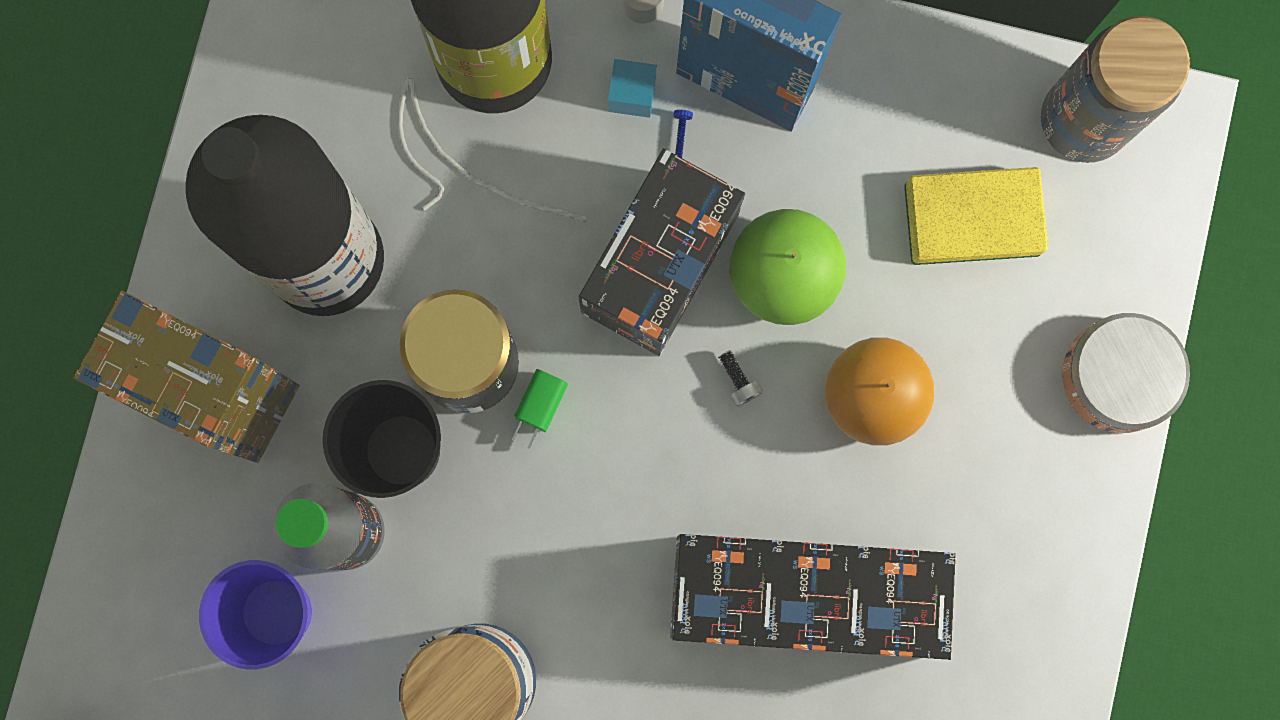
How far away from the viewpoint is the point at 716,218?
3.926 feet

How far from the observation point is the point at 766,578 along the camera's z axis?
1168 mm

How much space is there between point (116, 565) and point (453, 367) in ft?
1.00

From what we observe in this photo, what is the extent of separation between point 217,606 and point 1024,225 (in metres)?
0.64

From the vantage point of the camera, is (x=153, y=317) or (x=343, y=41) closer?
(x=153, y=317)

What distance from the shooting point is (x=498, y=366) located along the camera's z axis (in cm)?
114.9

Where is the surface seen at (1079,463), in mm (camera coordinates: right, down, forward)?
(321, 76, 1253)

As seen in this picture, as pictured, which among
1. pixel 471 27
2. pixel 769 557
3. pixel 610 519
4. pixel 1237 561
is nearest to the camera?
pixel 471 27

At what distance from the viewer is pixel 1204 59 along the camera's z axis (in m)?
2.04

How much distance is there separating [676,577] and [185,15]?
1164mm

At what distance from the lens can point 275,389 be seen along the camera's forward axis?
119.2 centimetres

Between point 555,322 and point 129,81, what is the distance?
0.98 metres

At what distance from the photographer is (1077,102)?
1.19 m

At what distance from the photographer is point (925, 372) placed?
1.20m

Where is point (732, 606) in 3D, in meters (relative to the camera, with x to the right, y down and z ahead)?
(0.063, 0.168, 1.165)

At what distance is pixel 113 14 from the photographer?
2033mm

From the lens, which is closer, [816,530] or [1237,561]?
[816,530]
